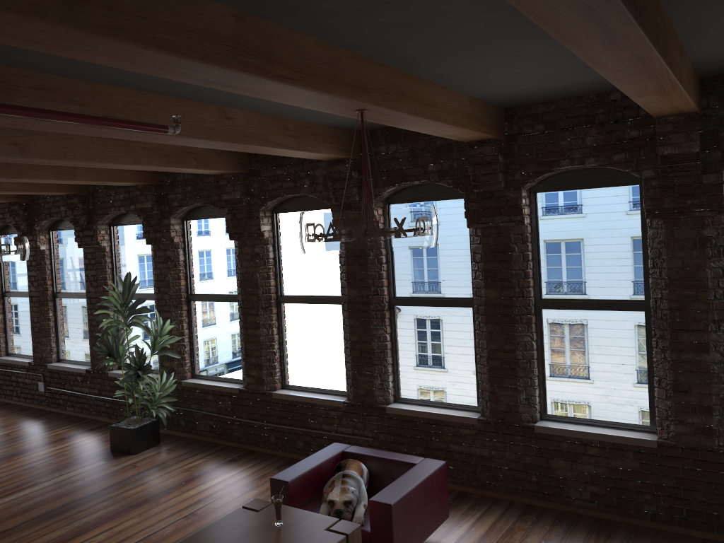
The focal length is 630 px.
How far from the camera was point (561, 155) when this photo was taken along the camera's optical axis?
506 cm

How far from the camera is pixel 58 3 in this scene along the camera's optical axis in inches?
77.2

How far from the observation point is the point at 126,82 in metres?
3.73

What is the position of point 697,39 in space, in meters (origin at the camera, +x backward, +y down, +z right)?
(-3.51, -1.14, 1.88)

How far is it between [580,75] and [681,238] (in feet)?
4.88

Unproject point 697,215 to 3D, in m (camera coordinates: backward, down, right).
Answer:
(-4.60, -0.20, 2.46)

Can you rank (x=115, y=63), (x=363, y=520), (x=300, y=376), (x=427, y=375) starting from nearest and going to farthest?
1. (x=115, y=63)
2. (x=363, y=520)
3. (x=427, y=375)
4. (x=300, y=376)

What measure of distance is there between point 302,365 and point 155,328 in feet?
6.26

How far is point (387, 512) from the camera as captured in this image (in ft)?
13.7

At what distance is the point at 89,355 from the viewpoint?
9.03 m

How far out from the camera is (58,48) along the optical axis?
218 centimetres

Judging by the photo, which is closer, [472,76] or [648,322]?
[472,76]

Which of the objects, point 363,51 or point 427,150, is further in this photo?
point 427,150

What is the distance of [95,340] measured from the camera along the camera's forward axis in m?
8.66

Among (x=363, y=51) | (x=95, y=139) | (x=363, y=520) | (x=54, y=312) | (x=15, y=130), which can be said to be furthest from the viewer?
(x=54, y=312)

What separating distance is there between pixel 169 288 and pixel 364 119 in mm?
4739

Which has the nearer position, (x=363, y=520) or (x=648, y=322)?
(x=363, y=520)

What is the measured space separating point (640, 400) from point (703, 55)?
269 centimetres

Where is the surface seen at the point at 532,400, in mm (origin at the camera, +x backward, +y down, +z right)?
(-5399, 1362, 1466)

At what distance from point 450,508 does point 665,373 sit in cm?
211

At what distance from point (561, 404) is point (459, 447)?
1.02m

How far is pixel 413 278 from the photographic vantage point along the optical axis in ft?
20.1

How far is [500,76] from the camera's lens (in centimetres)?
414
